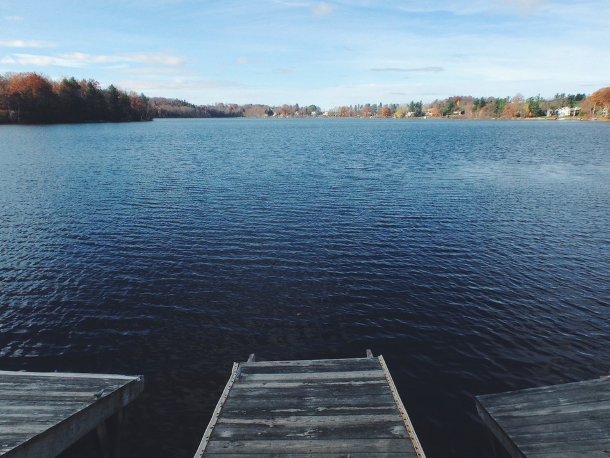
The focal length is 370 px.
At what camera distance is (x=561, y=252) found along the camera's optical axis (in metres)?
25.6

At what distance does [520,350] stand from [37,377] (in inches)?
698

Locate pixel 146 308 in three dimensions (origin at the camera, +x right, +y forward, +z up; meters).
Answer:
(-8.01, 18.45, -4.03)

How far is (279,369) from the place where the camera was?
1154 centimetres

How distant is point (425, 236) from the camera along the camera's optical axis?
94.5 ft

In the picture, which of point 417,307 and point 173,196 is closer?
point 417,307

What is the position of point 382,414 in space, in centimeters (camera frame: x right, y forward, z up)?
(194, 921, -467)

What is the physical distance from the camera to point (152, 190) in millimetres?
42560

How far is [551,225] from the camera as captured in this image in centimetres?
3128

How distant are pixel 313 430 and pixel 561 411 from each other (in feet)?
21.7

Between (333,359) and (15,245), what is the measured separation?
1005 inches

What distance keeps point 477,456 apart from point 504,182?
45.6m

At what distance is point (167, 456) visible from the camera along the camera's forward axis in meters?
11.2

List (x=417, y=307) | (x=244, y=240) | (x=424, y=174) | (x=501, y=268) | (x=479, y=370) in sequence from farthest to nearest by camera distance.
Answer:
1. (x=424, y=174)
2. (x=244, y=240)
3. (x=501, y=268)
4. (x=417, y=307)
5. (x=479, y=370)

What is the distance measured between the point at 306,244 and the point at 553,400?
18448 millimetres

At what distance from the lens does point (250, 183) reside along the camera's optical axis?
153 feet

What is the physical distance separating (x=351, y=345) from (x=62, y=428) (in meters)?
10.7

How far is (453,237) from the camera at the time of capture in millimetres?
28552

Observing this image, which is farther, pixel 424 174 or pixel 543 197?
pixel 424 174

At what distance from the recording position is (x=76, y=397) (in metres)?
9.75

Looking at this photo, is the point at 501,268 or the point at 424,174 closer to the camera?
the point at 501,268

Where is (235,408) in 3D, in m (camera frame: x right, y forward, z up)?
(-1.81, 9.57, -4.70)

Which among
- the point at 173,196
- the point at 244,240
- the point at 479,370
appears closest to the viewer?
the point at 479,370
